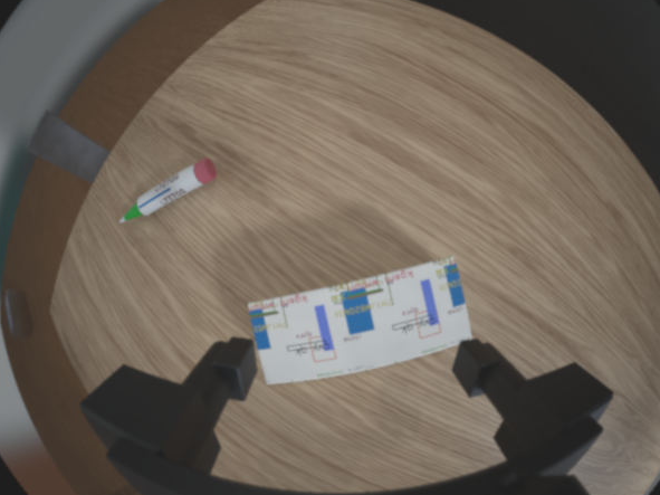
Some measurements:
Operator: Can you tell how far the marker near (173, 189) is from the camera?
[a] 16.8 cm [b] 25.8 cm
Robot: a
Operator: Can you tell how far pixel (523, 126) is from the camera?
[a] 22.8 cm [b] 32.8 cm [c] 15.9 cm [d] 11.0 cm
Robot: c
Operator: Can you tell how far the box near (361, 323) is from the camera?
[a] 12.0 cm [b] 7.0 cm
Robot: a
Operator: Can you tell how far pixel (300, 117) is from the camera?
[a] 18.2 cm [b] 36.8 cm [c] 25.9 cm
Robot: a
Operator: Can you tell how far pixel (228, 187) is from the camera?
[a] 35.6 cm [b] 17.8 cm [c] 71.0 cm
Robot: b
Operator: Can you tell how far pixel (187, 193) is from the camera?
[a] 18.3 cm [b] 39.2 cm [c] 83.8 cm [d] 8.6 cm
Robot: a
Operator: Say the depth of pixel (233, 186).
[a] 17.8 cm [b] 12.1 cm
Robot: a
